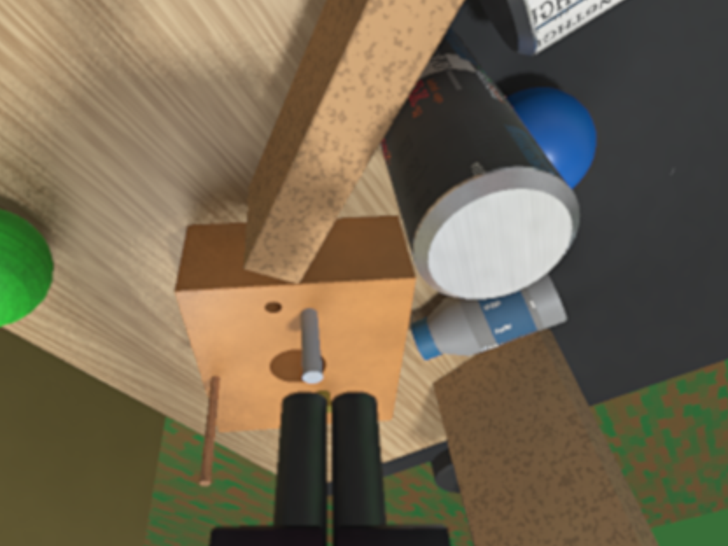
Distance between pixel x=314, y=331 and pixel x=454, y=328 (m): 0.116 m
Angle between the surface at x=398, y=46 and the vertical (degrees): 90 degrees
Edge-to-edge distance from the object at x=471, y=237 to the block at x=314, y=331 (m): 0.060 m
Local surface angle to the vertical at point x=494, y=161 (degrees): 0 degrees
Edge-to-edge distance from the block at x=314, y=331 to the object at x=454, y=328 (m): 0.014 m
